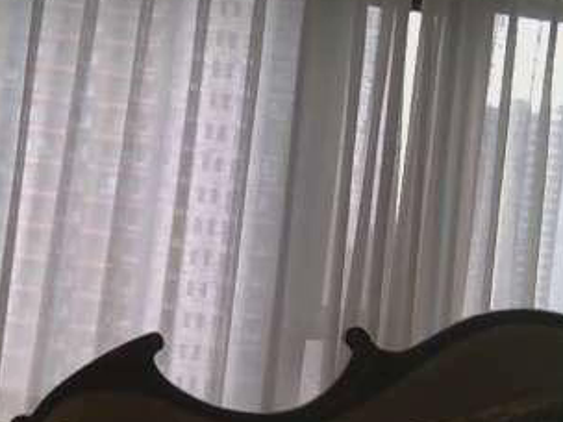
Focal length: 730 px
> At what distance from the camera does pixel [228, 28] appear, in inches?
103
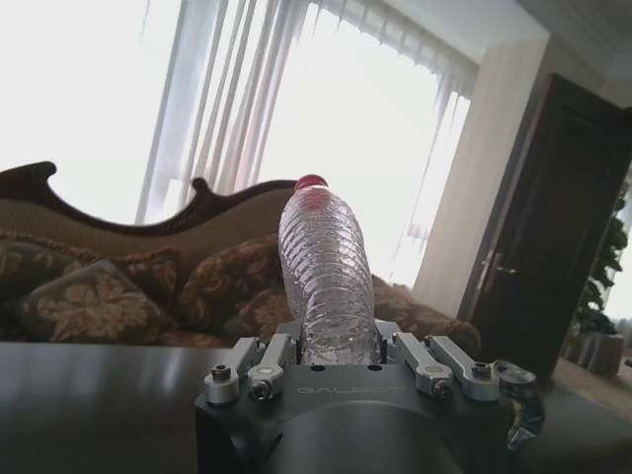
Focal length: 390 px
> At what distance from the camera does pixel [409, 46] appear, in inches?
109
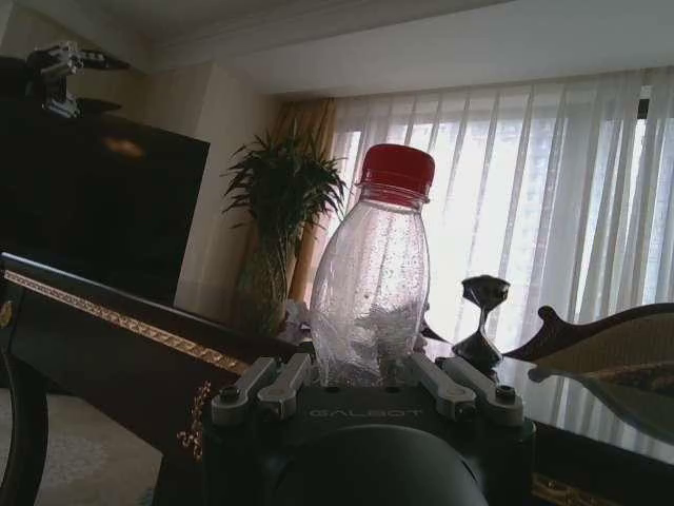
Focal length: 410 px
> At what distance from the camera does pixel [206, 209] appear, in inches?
117
